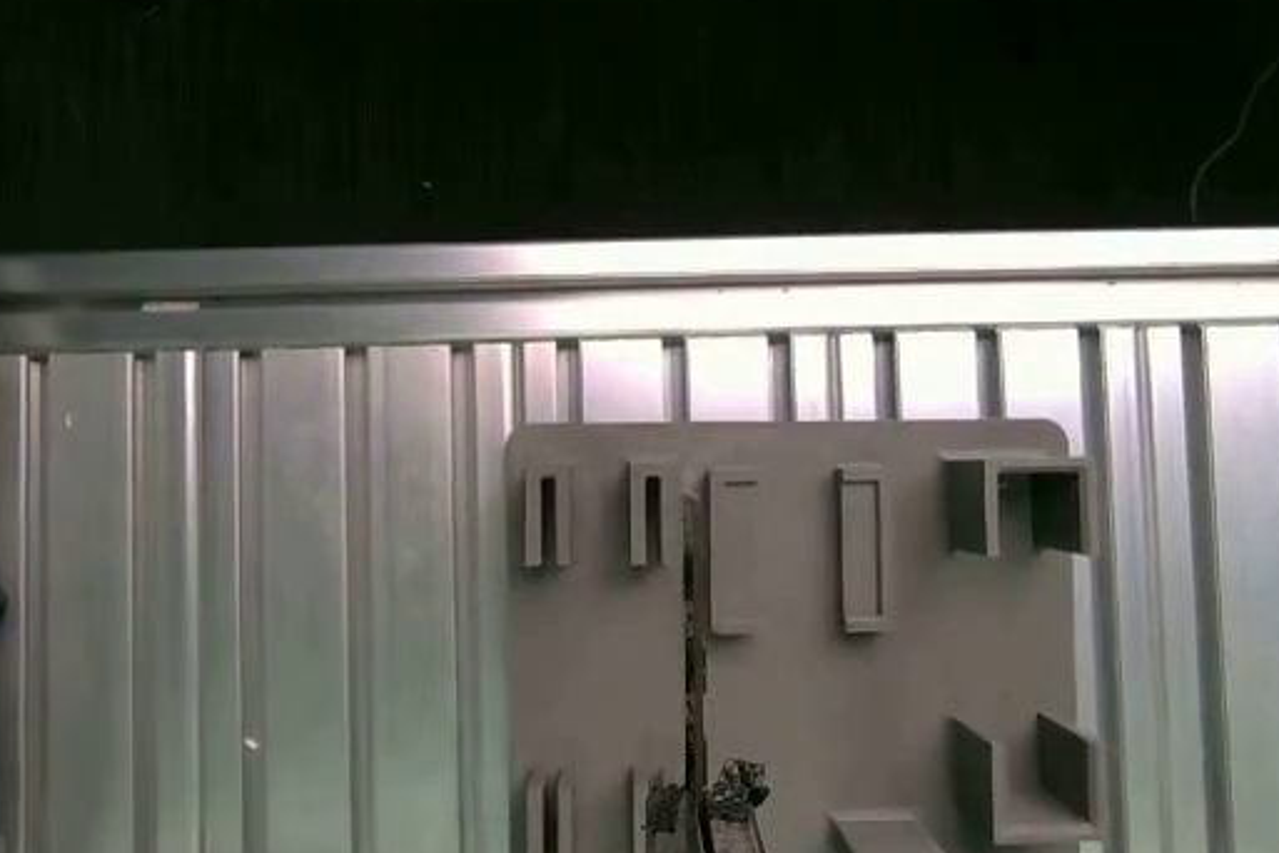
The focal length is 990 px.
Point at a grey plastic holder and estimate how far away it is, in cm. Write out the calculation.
Position in the image: (891, 664)
Edge pixels: (512, 682), (1073, 674)
Size in pixels = sqrt((1073 - 512)^2 + (682 - 674)^2) = 561 px
Actual size: about 20.5 cm
Depth = focal length * actual size / size in pixels = 990 * 20.5 / 561 = 36.2 cm
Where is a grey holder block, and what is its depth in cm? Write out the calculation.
Position in the image: (1033, 794)
Edge pixels: (953, 779), (1100, 779)
Size in pixels = 1100 - 953 = 147 px
Actual size: about 4.9 cm
Depth = focal length * actual size / size in pixels = 990 * 4.9 / 147 = 33.0 cm
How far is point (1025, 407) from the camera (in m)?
0.37
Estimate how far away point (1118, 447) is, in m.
0.37
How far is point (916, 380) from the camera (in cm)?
37.2
